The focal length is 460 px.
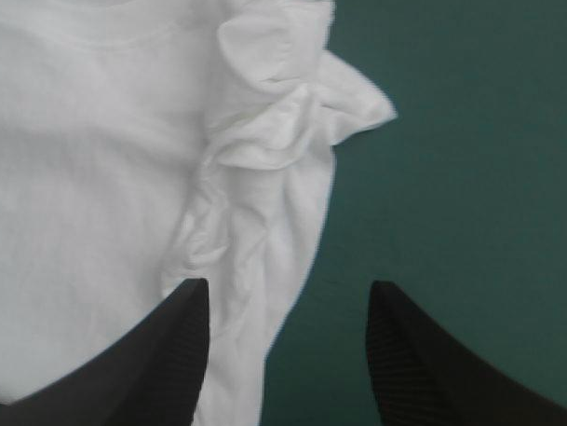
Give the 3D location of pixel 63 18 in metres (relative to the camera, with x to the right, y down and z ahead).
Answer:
(-0.123, -0.109, 0.256)

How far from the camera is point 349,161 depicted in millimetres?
278

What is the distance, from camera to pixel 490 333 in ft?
0.973

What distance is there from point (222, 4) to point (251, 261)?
14.4cm

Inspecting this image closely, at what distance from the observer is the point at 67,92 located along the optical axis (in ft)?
0.848

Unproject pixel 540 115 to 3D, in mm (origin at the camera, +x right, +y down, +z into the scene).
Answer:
(157, -60, 281)

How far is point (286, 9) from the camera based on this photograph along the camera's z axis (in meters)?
0.211

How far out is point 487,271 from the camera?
292 millimetres

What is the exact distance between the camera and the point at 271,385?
291 millimetres

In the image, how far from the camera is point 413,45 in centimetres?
27.1

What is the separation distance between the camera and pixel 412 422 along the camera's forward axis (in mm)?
88

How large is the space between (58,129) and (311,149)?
14.4 centimetres

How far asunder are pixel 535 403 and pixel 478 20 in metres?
0.258

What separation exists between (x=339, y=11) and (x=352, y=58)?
0.091 ft

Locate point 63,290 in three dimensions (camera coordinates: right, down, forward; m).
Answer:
(-0.127, 0.045, 0.272)

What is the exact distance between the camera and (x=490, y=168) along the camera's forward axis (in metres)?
0.284

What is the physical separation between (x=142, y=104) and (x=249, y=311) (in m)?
0.134

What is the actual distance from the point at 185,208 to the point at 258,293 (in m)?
0.065
